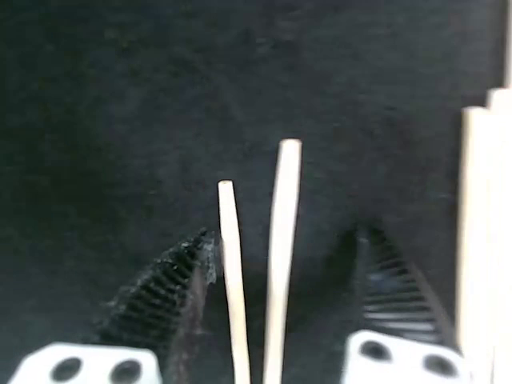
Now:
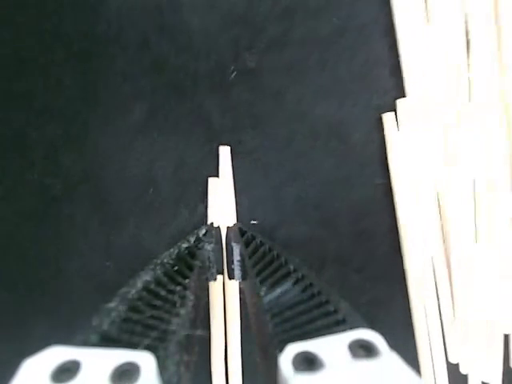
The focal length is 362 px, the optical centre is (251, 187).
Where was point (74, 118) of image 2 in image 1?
[57, 103]
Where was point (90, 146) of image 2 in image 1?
[79, 138]
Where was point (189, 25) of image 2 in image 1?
out of view
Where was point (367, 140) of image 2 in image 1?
[440, 142]
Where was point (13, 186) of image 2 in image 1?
out of view
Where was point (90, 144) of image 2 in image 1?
[79, 135]
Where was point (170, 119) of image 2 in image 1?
[176, 107]
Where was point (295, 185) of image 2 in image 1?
[335, 193]
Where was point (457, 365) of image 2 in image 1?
out of view
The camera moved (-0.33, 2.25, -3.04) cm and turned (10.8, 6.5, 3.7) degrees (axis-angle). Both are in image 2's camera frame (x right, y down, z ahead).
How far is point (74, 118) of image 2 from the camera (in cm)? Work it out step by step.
Same point in image 1: (57, 103)
Lens distortion: small
Without the rotation = (57, 103) rotated by (-10.8, -6.5, -3.7) degrees = (3, 184)
Parallax in x = 3 − 74 = -71 px
Pixels from centre = 3 − 251 = -248 px
Depth = (focal length × move right − pixels from centre × move ahead) / parallax = (362 × (-0.33) − (-248) × (-3.04)) / (-71) = (-119.46 − 753.92) / (-71) = -873.38 / (-71) = 12.3 cm
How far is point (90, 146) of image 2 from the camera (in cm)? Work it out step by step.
Same point in image 1: (79, 138)
Lens distortion: small
Without the rotation = (79, 138) rotated by (-10.8, -6.5, -3.7) degrees = (26, 219)
Parallax in y = 219 − 146 = 73 px
Pixels from centre = 219 − 187 = 32 px
Depth = (focal length × move down − pixels from centre × move ahead) / parallax = (362 × 2.25 − 32 × (-3.04)) / 73 = (814.5 − (-97.28)) / 73 = 911.78 / 73 = 12.5 cm
